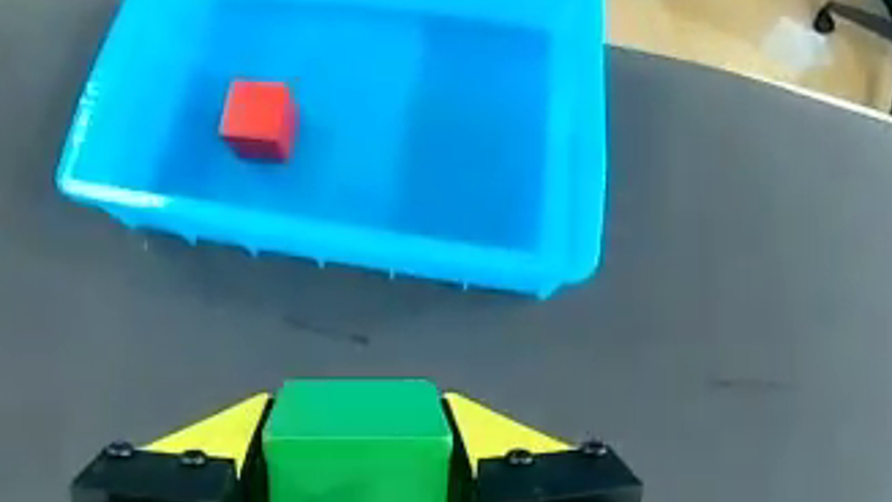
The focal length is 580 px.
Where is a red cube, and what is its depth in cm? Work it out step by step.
Pixel: (260, 118)
Endpoints: (255, 159), (263, 83)
Apparent size = sqrt((263 - 255)^2 + (159 - 83)^2) = 76 px
Real size: about 3.7 cm
Depth = focal length * real size / apparent size = 580 * 3.7 / 76 = 28.2 cm
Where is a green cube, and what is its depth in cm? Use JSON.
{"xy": [355, 451], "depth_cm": 9.2}
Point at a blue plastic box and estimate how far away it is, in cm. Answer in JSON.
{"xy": [435, 42], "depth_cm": 30.8}
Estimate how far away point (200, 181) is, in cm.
29.2
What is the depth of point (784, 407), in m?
0.228
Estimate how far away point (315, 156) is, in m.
0.291
